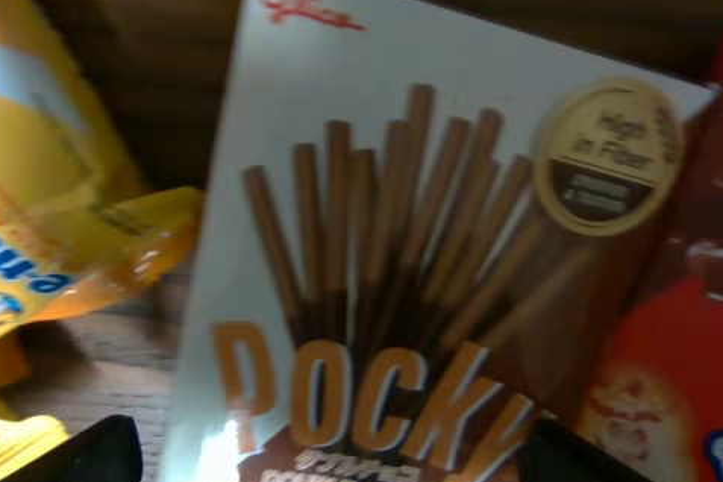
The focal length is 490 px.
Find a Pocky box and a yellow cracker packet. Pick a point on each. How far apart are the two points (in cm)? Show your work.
Pocky box: pixel (449, 153), depth ~ 7.6 cm
Yellow cracker packet: pixel (8, 229), depth ~ 8.2 cm
Gap across the image ~ 7.3 cm
Depth gap = 8.2 - 7.6 = 0.6 cm
Distance = sqrt(gap across the image**2 + depth gap**2) = sqrt(7.3**2 + 0.6**2) = 7.3 cm
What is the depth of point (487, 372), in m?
0.09
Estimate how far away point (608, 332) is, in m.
0.09
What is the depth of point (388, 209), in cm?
7.8
